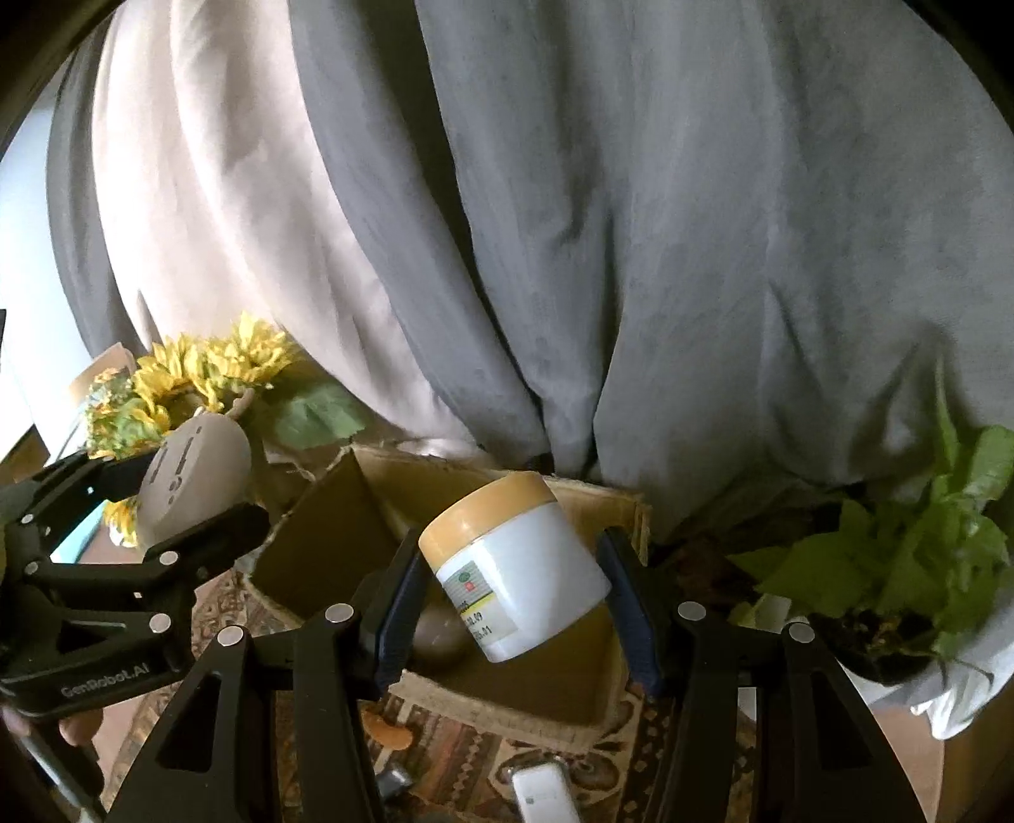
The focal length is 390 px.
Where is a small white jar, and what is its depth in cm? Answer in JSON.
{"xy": [515, 570], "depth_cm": 8.4}
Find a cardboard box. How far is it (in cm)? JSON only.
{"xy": [554, 696], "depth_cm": 25.5}
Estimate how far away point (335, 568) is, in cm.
28.3
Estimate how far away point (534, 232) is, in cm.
21.0
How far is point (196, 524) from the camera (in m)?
0.106
